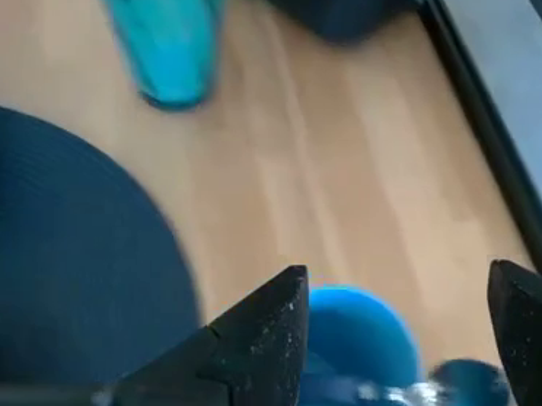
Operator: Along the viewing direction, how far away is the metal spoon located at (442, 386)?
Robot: It's 18.0 centimeters away.
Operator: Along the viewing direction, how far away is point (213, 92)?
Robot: It's 38.7 centimeters away.
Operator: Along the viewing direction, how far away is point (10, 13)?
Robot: It's 40.6 centimeters away.
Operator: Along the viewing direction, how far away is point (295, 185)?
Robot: It's 35.8 centimeters away.
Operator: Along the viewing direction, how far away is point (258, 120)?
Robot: It's 38.2 centimeters away.
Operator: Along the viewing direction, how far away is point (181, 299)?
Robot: It's 31.1 centimeters away.
